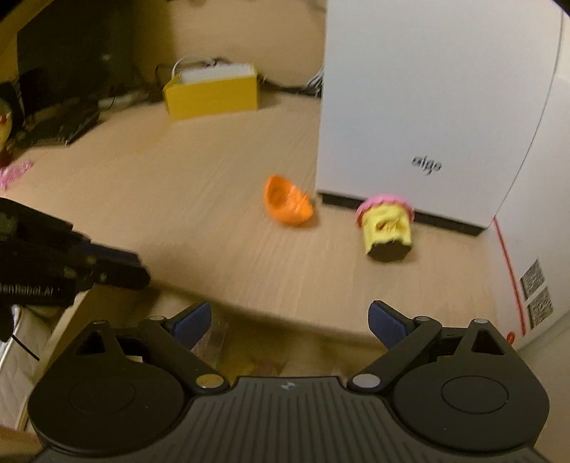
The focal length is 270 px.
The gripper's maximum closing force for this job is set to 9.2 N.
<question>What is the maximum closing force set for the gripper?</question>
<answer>The maximum closing force is set to 9.2 N.</answer>
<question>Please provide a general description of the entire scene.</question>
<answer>The photograph looks over a light brown surface holding a small orange curved object and a small yellow and pink object. A large pale panel stands at the upper right, and a yellow container sits towards the far side. Dark gripper parts appear in the foreground, and part of a black mechanical device is visible at the left.</answer>
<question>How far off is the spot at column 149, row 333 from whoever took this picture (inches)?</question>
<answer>Roughly 3.0 inches from the viewpoint.</answer>
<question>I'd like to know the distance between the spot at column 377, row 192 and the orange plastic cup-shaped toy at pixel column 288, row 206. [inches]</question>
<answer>approx 3.4 inches</answer>
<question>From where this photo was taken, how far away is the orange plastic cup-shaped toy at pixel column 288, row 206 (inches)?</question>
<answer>Around 9.7 inches.</answer>
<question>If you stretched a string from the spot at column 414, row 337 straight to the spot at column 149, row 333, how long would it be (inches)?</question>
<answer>My estimate is 3.4 inches.</answer>
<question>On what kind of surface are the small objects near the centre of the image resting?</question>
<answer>A plain, light brown tabletop</answer>
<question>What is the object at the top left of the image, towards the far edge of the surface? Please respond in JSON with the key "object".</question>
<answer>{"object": "yellow box-like container with a handle"}</answer>
